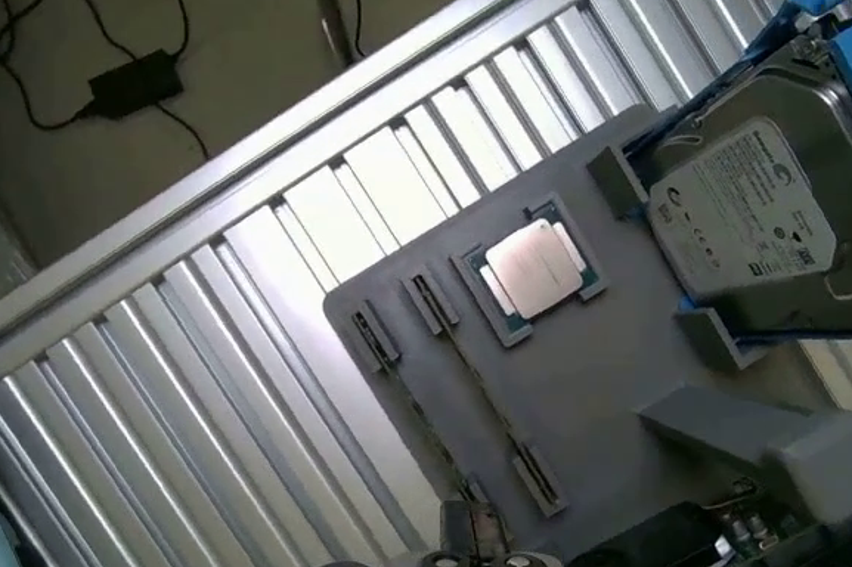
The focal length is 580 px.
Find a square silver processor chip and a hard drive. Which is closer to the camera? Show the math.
Square silver processor chip: pixel (535, 269), depth ~ 30.0 cm
Hard drive: pixel (768, 183), depth ~ 20.6 cm
Compare the depths: 20.6 < 30.0
Closer: hard drive
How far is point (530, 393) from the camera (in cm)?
31.5
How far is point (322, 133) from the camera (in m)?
0.32
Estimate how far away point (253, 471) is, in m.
0.33
